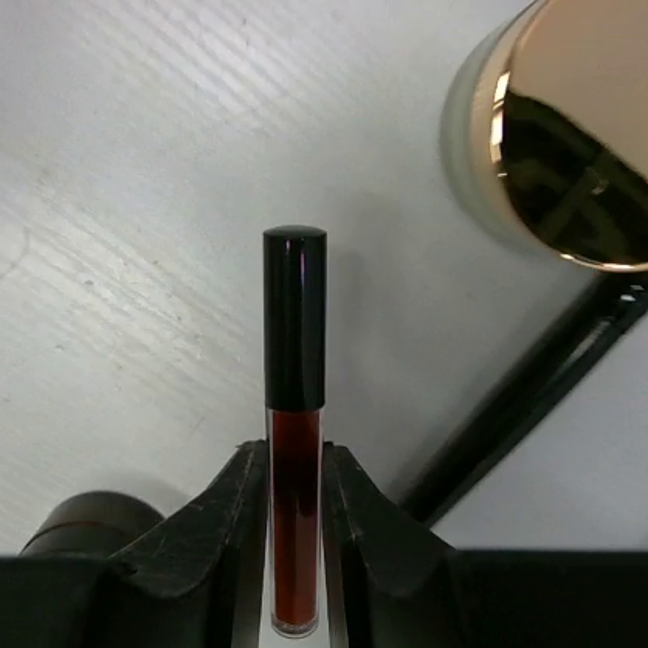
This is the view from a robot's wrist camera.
Input: If this photo were printed on clear film and viewed from the back, would the gold-lidded jar located at (x=620, y=130) be on the left or right of the black cap located at (x=293, y=248)?
Output: left
Input: If you sort the gold-lidded jar located at (x=620, y=130) and the black cap located at (x=293, y=248) by x ascending, which is at index 0, the black cap located at (x=293, y=248) or the gold-lidded jar located at (x=620, y=130)?
Output: the black cap
Input: In standard image coordinates, where y grows downward, which of the black cap located at (x=293, y=248) or the gold-lidded jar located at (x=620, y=130) has the smaller y value?
Output: the gold-lidded jar
